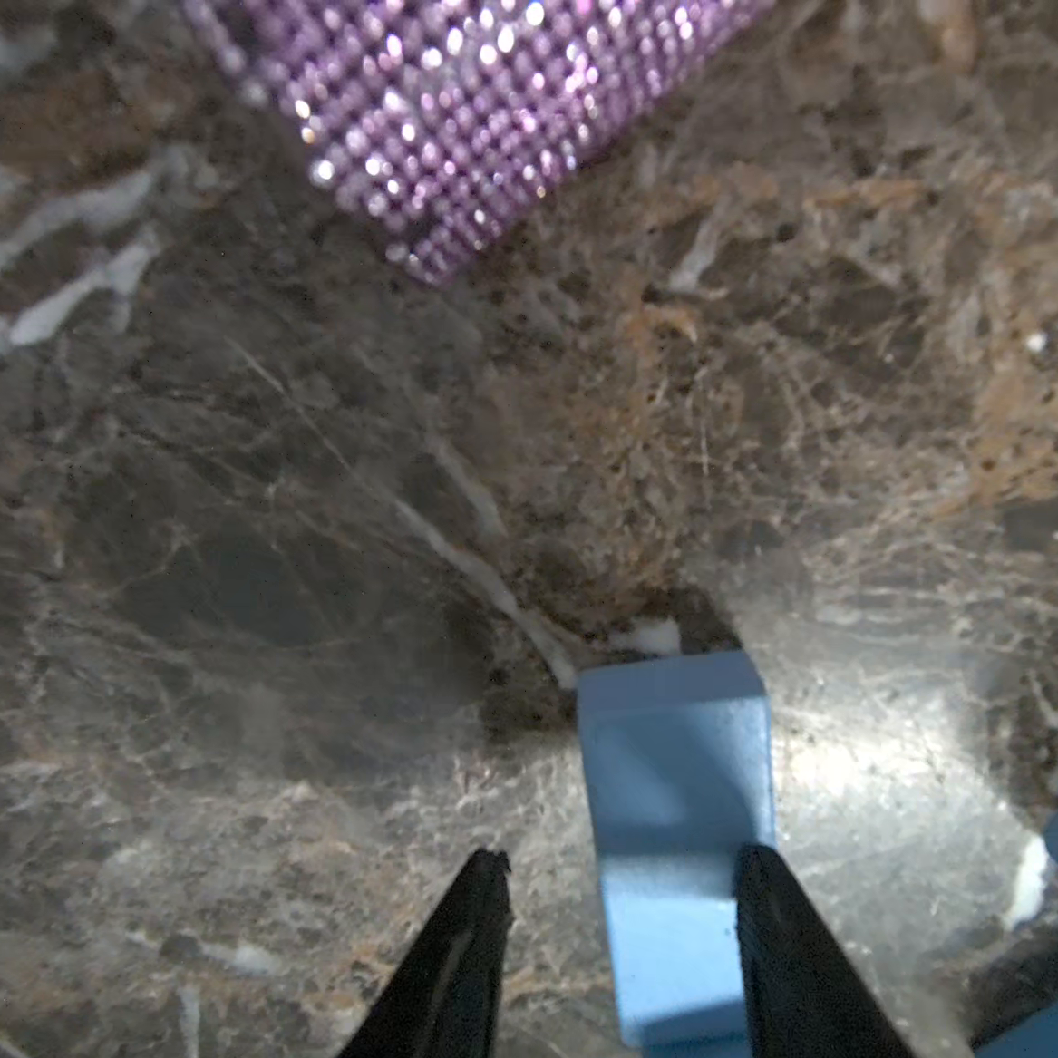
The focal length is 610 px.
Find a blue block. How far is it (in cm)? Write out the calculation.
Location: (672, 719)
Endpoints: (666, 658), (713, 1038)
Size in pixels = sqrt((713 - 666)^2 + (1038 - 658)^2) = 383 px
Physical size: about 6.1 cm
Depth = focal length * physical size / size in pixels = 610 * 6.1 / 383 = 9.7 cm
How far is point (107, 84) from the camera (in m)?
0.08
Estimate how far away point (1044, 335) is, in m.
0.09
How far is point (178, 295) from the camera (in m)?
0.09
